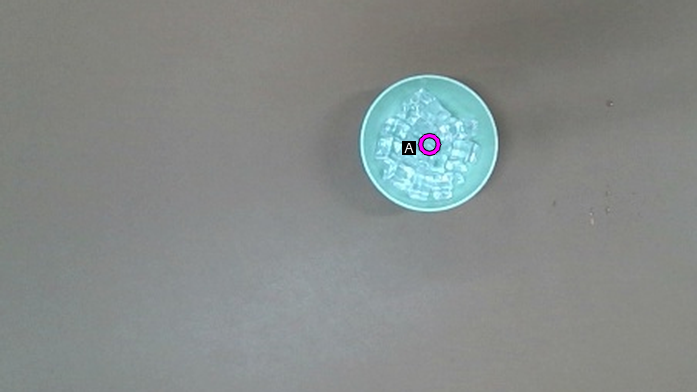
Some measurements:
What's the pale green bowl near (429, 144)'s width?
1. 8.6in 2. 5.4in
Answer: 2
